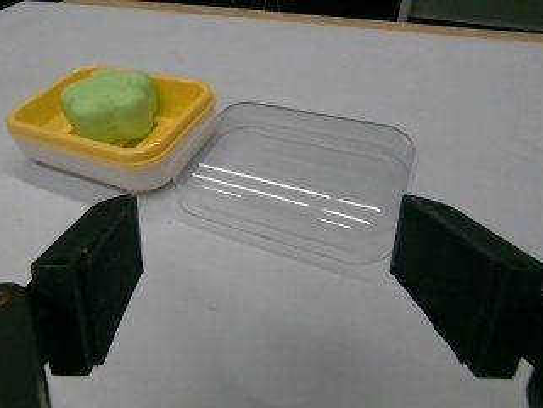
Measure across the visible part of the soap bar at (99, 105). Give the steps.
Real span ≈ 6.2 cm
Endpoints: (61, 105), (156, 105)
Span in pixels = 156 − 61 = 95 px
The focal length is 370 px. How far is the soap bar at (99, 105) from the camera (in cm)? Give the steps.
Distance from the camera = focal length × real span ÷ span in pixels = 370 × 6.2 ÷ 95 = 24.1 cm
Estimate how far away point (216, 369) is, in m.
0.156
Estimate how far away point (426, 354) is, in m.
0.152
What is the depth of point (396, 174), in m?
0.227
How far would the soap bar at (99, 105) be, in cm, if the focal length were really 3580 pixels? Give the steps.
Distance from the camera = focal length × real span ÷ span in pixels = 3580 × 6.2 ÷ 95 = 233.6 cm
